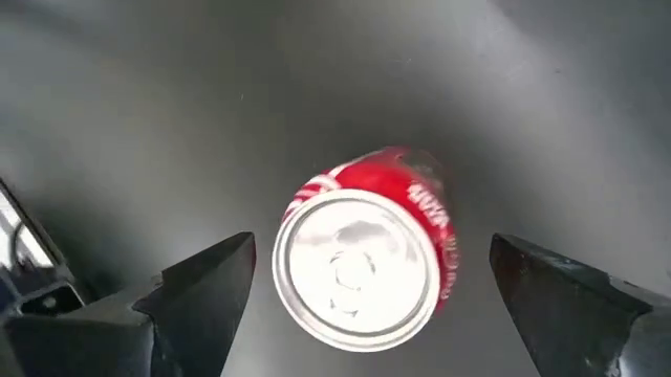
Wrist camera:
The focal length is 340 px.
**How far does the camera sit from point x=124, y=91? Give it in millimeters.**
275mm

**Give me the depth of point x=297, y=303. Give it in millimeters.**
115mm

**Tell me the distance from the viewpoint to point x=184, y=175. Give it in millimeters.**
273mm

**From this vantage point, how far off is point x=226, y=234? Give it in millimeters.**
271mm

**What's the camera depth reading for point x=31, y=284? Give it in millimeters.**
315mm

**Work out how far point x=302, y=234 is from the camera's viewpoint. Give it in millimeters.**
110mm

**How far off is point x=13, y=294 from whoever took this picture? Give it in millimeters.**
299mm

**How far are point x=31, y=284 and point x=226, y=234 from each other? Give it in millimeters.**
209mm

